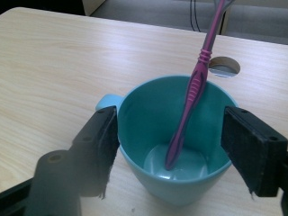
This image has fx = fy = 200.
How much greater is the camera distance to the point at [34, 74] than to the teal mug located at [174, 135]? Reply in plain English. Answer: Close to 16.1 centimeters.
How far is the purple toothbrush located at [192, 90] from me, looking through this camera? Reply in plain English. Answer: Close to 15.1 centimeters.
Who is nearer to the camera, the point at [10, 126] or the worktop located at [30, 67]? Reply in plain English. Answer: The nearer one is the point at [10, 126].
